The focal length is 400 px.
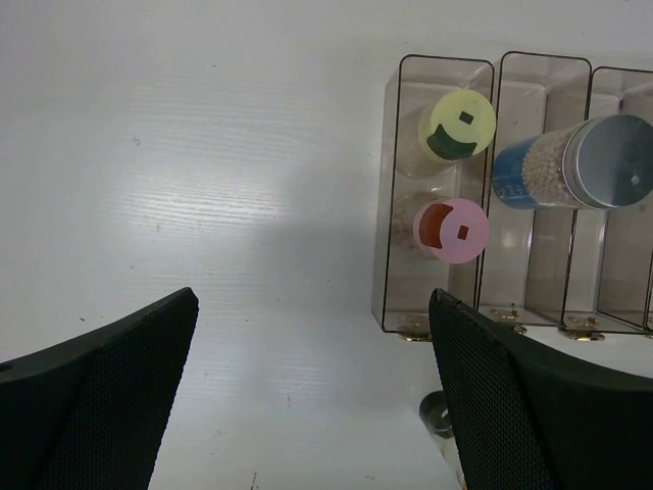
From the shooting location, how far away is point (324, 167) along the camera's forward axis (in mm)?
380

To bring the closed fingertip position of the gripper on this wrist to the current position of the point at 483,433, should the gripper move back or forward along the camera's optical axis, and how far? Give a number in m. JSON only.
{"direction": "back", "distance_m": 0.055}

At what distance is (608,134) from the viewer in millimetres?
241

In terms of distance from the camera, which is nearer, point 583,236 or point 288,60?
point 288,60

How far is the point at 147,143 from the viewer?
0.36 metres

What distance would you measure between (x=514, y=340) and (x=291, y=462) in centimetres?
37.9

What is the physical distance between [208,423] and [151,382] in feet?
1.06

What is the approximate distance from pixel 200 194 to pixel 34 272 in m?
0.17

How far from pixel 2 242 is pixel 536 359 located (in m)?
0.44

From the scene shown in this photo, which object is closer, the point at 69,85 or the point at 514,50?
the point at 69,85

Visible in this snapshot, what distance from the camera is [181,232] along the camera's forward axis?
375 millimetres

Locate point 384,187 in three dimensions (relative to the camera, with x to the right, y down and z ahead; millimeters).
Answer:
(55, -58, 382)

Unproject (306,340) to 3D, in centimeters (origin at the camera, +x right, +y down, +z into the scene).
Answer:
(-2.0, 9.0, 39.5)

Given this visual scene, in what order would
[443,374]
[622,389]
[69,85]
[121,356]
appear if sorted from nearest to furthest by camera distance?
1. [622,389]
2. [121,356]
3. [443,374]
4. [69,85]

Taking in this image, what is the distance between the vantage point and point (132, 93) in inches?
14.19

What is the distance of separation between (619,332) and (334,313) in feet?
0.86

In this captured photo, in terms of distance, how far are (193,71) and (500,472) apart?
1.253 feet

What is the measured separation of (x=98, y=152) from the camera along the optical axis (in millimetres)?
362

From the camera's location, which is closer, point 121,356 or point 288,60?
point 121,356

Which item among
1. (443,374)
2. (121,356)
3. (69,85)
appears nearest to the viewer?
(121,356)

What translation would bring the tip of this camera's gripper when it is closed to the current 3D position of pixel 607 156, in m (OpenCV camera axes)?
(0.177, -0.073, 0.092)

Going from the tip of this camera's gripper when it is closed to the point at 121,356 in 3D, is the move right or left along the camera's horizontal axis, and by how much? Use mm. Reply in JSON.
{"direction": "left", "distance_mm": 43}

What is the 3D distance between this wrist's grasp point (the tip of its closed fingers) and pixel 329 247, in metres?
0.24

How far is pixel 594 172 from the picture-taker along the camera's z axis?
242mm

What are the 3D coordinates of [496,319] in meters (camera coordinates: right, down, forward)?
(0.159, 0.066, 0.373)

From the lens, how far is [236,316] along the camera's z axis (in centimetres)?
38.7

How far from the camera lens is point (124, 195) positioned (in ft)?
1.21
